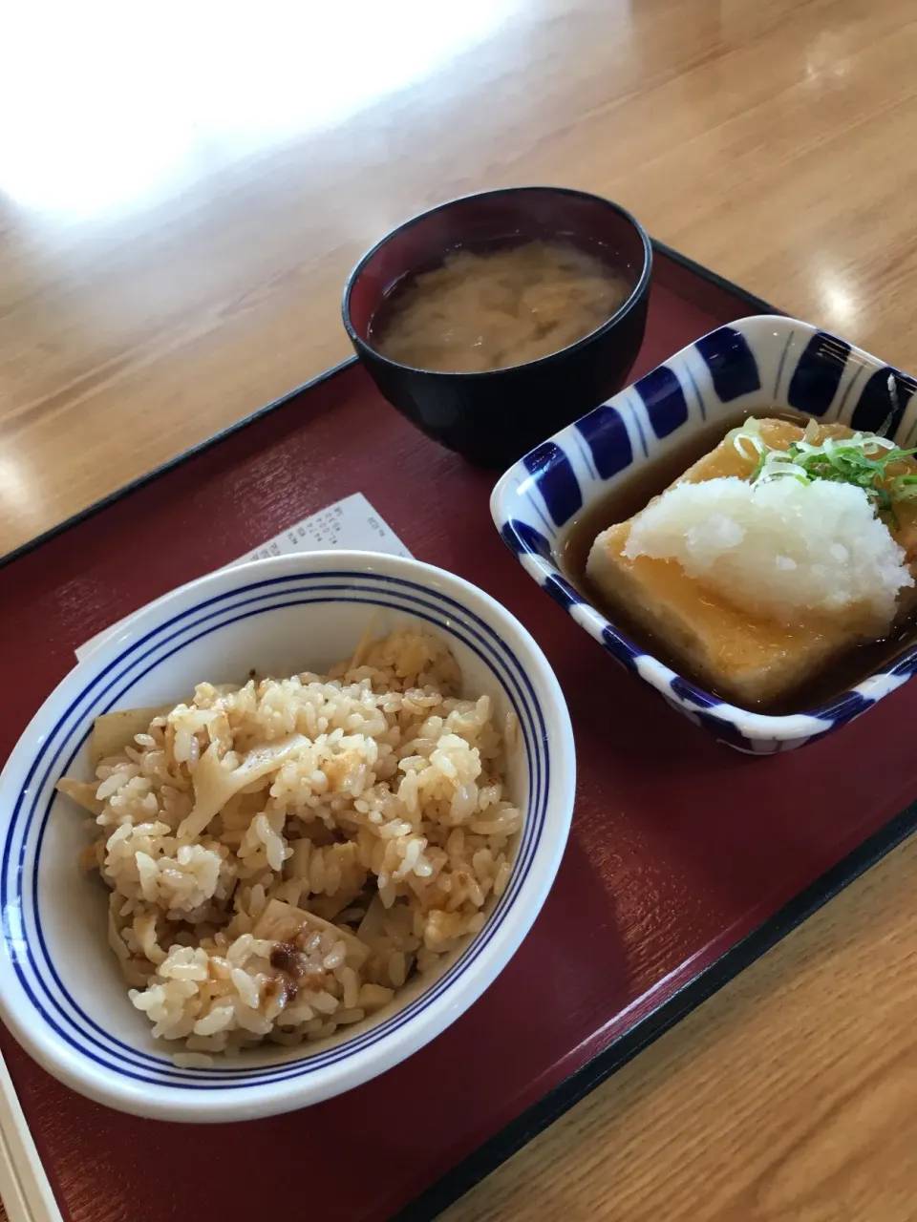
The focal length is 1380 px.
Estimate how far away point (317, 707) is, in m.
0.369
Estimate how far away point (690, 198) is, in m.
0.551
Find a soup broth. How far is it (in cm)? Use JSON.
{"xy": [497, 306], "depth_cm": 46.1}
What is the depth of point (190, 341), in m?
0.557
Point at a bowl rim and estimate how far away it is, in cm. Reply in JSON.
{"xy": [522, 365], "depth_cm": 41.4}
